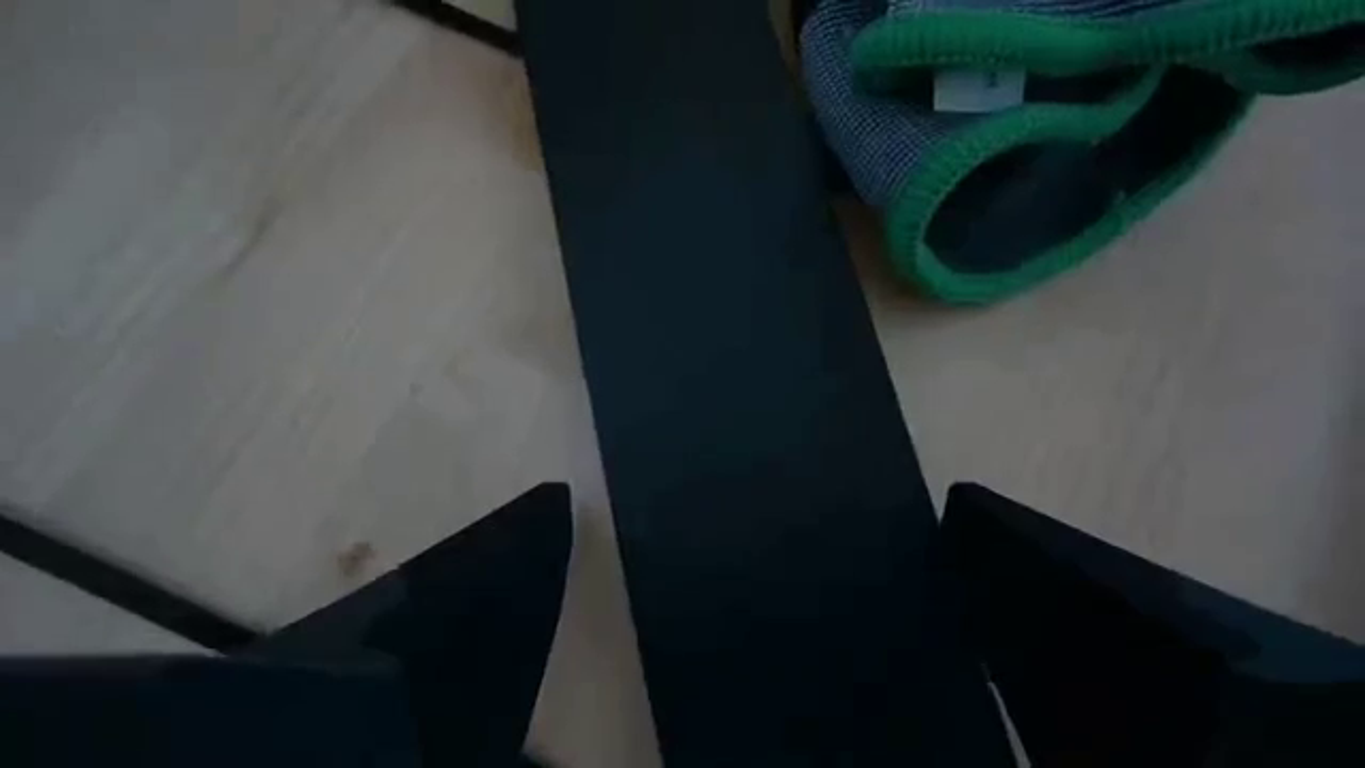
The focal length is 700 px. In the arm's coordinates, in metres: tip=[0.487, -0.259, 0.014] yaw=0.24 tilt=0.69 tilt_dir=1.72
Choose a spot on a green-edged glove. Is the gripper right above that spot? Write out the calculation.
Green-edged glove: at (1024, 129)
Going straight down, the gripper lands at: (742, 514)
Offset right in the picture ≈ 0.042 m
Offset up in the picture ≈ 0.057 m
Picture right, in the arm's axes = (cos(yaw), sin(yaw)) = (cos(0.24), sin(0.24)) = (0.971, 0.238)
Picture up, in the arm's axes = (-sin(yaw), cos(yaw)) = (-0.238, 0.971)
Move = offset right * picture right + offset up * picture up = 0.042 * (0.971, 0.238) + 0.057 * (-0.238, 0.971) = (0.027, 0.065) m
Goal = tip + move = (0.487, -0.259) + (0.027, 0.065) = (0.514, -0.194) m
Length of the move = sqrt(0.027^2 + 0.065^2) = 0.070 m
Lined up (within 0.02 m)? 0.070 >= 0.02, so no
